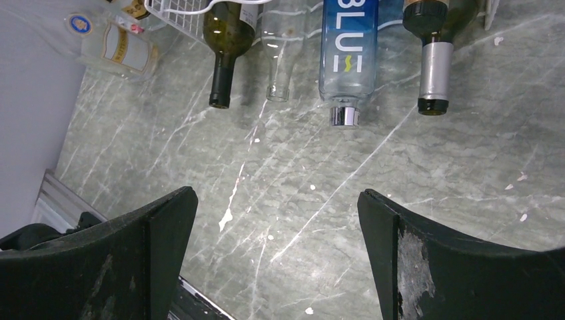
If I jog the gripper right, will it be heading away from the dark green wine bottle at (230, 20)? Return a boolean.
true
In comparison with the labelled bottle at (350, 23), is the dark green wine bottle at (230, 20) positioned left or right in the photo?
left
gripper goes 0.16m forward, fingertips past the dark green wine bottle at (230, 20)? Return a boolean.
false
